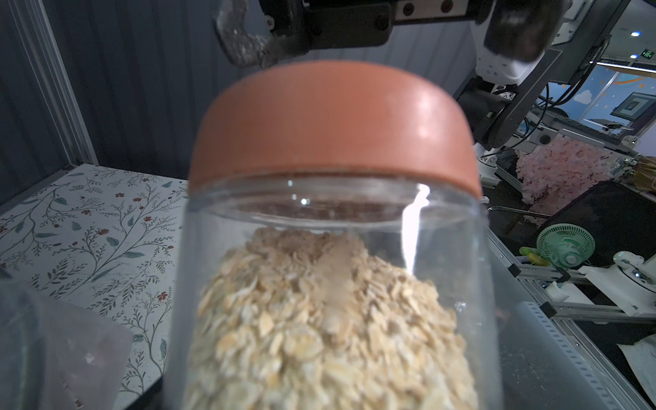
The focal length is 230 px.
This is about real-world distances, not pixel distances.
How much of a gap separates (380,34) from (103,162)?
825mm

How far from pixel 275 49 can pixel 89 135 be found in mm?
759

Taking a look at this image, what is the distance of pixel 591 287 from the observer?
2.452 ft

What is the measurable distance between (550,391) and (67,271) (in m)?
0.909

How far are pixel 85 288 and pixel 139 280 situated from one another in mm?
71

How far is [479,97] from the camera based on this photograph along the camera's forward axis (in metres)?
0.341

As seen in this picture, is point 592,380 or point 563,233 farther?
point 563,233

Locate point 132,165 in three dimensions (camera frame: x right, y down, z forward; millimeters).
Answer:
(-551, -103, 646)

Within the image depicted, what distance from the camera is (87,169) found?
0.589m

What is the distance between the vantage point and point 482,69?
0.307 m

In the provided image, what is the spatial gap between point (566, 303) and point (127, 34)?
4.086 feet

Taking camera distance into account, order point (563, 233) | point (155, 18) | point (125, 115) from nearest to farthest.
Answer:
1. point (155, 18)
2. point (125, 115)
3. point (563, 233)

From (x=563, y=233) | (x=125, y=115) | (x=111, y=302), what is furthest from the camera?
(x=563, y=233)

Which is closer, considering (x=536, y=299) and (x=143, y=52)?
(x=143, y=52)

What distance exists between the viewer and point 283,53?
5.15 inches

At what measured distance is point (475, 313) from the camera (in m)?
0.068

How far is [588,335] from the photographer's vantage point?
58.4 cm

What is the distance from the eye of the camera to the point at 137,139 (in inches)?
24.02

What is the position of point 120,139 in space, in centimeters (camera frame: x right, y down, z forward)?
(-54.9, -16.1, 60.6)

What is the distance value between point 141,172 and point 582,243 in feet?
6.210

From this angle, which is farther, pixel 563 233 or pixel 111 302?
pixel 563 233

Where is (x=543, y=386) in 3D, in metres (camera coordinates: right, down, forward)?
(0.420, 0.332, 0.446)

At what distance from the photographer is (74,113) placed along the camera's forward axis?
0.553m
